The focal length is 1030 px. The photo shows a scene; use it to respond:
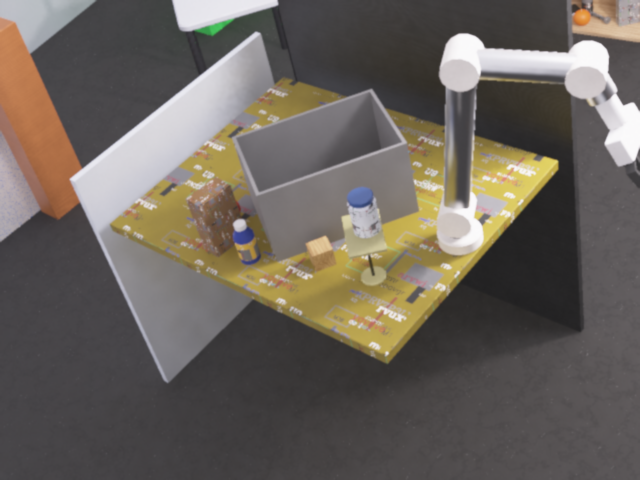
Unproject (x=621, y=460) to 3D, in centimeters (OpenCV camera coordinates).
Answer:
(81.5, 59.6, 277.9)

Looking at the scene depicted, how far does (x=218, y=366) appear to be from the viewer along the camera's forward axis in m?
3.32

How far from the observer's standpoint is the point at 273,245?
252.1 cm

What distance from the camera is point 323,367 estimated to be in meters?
3.23

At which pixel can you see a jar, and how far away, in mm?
[363, 212], 2278 mm

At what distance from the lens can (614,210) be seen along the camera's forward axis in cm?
348.5

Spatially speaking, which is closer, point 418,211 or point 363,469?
point 418,211

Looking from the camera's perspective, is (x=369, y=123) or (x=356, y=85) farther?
(x=356, y=85)

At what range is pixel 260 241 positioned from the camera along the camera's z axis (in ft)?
8.62

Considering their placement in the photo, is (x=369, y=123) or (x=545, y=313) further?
(x=545, y=313)

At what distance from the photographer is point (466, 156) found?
2.27 m

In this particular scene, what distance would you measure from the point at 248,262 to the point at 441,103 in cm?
74.4

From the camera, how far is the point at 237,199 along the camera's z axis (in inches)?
109.18

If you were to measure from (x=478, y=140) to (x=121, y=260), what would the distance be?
1.07 meters

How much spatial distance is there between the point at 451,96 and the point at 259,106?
1029 mm

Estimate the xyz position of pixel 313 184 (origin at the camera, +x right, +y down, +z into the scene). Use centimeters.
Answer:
(-1.5, -13.2, 244.1)

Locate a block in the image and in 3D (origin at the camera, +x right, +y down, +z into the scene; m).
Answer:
(321, 253), at (0.004, 0.032, 2.473)

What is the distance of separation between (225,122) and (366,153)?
22.54 inches

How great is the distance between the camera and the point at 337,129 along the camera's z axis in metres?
2.68
